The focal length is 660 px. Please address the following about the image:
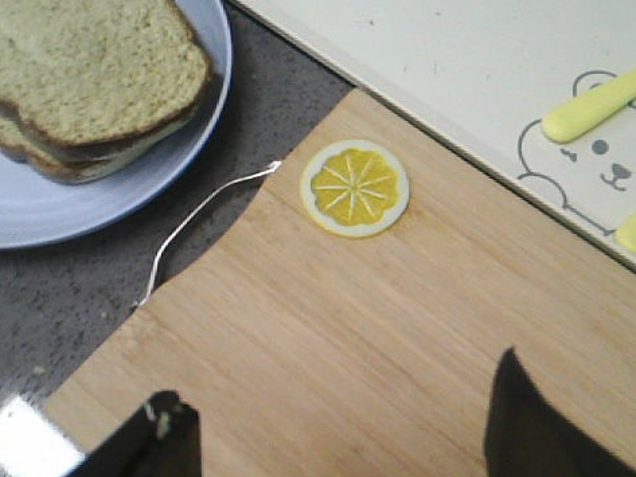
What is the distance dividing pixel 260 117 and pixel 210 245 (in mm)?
87

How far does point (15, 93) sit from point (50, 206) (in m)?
0.064

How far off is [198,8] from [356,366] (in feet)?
0.743

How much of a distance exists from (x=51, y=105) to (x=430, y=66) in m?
0.217

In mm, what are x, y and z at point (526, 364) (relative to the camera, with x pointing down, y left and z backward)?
(61, -101, -319)

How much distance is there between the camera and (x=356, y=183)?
0.352 m

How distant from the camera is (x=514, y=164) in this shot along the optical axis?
14.94 inches

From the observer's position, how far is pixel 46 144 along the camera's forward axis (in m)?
0.322

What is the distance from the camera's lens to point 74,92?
33.2 centimetres

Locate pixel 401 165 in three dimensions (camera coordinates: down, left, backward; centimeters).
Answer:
(-3.9, -4.5, -35.7)

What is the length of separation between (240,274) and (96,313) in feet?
0.255

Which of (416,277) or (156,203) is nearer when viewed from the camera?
(416,277)

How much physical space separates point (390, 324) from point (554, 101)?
17.9cm

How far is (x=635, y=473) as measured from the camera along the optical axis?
0.267 feet

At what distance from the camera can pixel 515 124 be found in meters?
0.391

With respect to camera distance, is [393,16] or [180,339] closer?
[180,339]

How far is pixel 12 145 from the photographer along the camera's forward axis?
35.4cm

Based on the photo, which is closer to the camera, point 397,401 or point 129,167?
point 397,401

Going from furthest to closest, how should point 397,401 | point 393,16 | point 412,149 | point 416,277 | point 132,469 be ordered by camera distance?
point 393,16, point 412,149, point 416,277, point 397,401, point 132,469

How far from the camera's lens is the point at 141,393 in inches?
12.14

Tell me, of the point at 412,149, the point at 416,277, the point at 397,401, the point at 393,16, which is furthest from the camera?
the point at 393,16

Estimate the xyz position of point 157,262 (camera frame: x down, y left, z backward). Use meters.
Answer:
(0.013, 0.083, -0.343)

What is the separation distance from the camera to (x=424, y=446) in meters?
0.302
